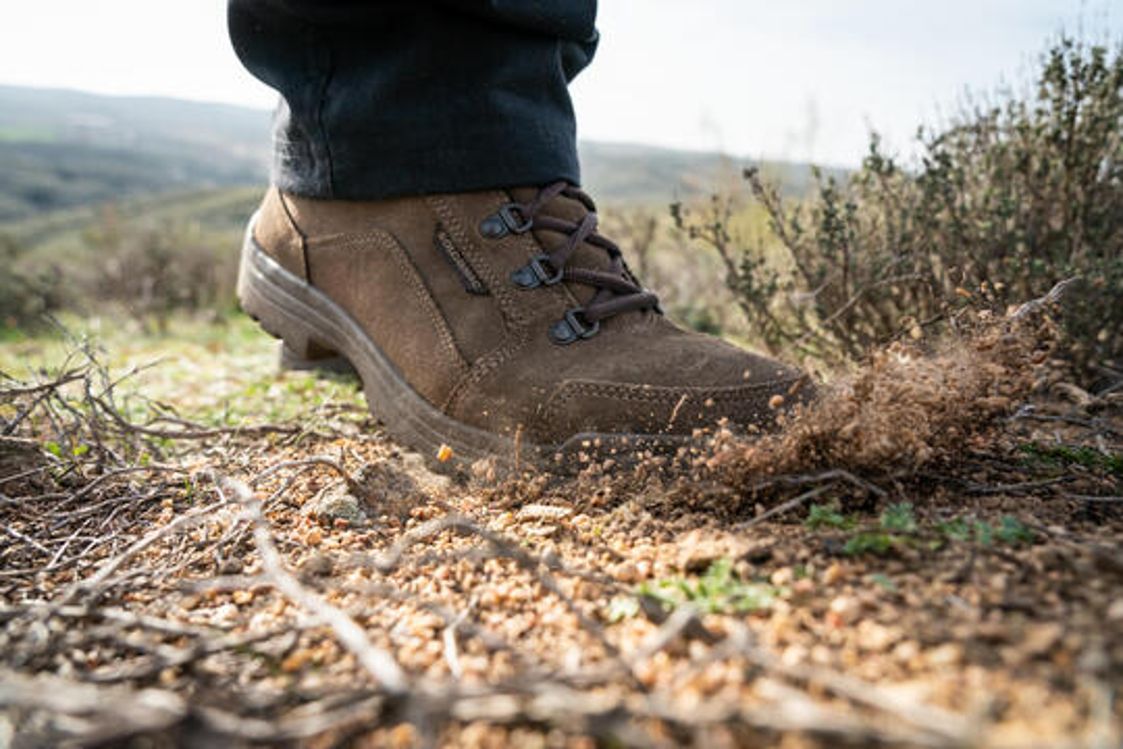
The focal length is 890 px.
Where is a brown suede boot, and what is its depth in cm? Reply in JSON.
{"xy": [498, 325], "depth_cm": 43.2}
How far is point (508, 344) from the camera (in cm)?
42.8
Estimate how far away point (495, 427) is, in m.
0.42
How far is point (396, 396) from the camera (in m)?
0.46
